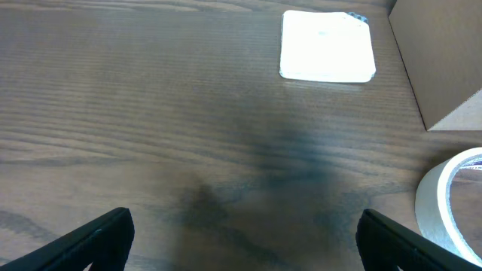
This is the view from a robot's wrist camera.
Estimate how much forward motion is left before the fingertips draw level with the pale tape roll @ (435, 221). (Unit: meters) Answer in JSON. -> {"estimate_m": 0.036}
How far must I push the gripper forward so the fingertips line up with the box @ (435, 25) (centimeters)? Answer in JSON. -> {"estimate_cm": 13.0}
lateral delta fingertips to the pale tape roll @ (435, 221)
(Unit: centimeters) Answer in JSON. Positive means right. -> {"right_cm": 11.5}
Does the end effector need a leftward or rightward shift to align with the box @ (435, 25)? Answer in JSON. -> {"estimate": "right"}
